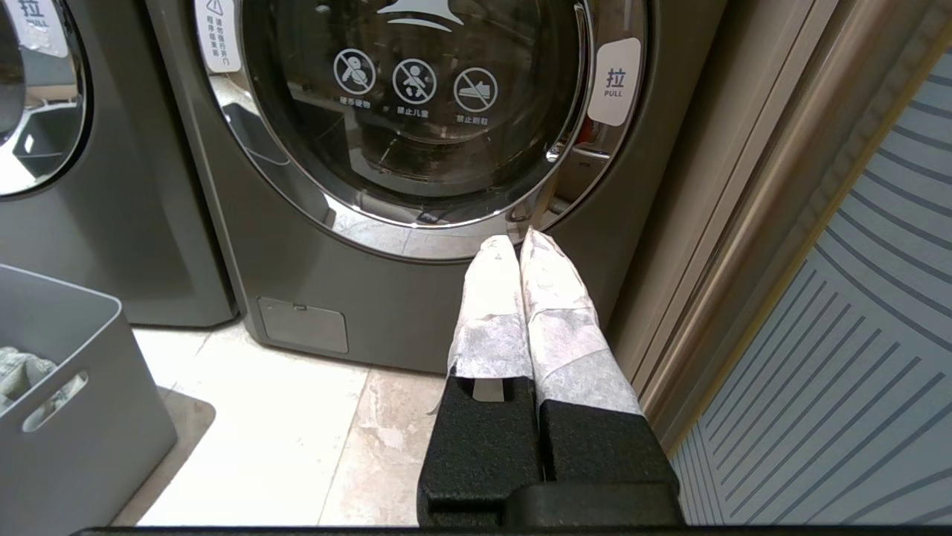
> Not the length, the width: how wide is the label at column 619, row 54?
2.0 in wide.
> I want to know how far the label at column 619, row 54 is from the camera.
I'd say 21.9 in.
